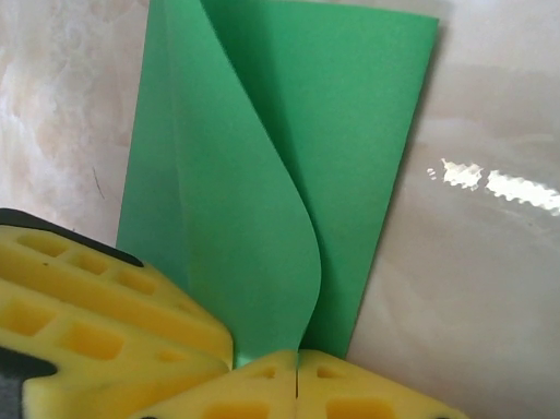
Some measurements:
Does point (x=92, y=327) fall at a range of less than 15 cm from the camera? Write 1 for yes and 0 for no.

1

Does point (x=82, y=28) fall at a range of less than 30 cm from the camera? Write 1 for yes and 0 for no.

1

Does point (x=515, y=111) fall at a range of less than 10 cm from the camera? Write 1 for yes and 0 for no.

1

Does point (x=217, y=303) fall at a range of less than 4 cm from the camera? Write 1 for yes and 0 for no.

0

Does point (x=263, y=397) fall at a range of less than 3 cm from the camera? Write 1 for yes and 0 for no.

0

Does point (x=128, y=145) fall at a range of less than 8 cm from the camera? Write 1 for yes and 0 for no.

0

